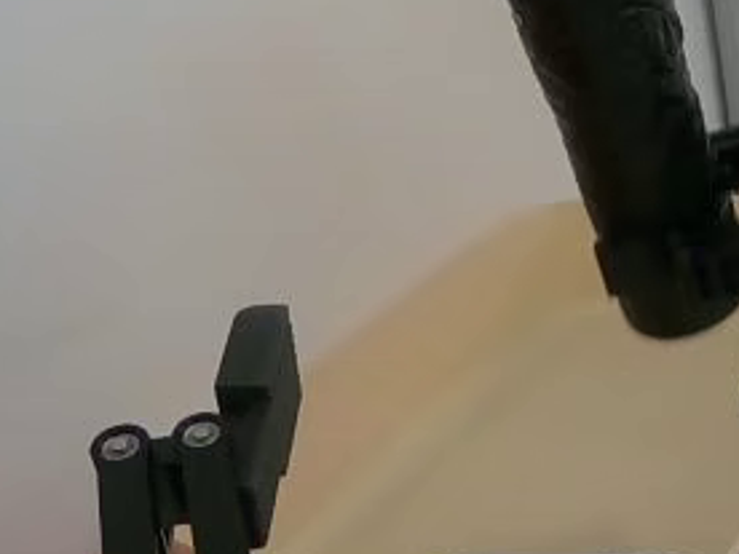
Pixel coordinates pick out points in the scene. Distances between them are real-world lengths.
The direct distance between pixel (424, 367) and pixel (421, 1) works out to 0.210 meters.
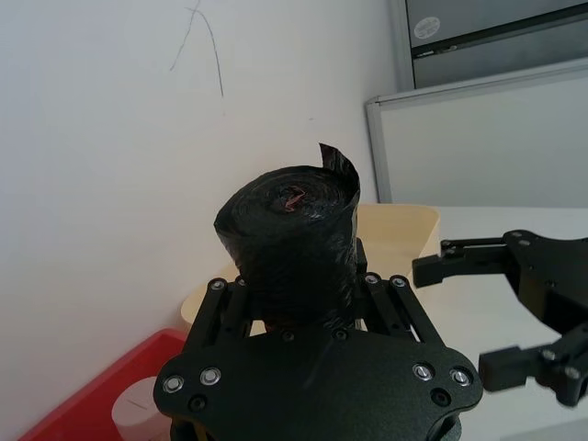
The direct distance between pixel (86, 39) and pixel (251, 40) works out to 0.251 meters.
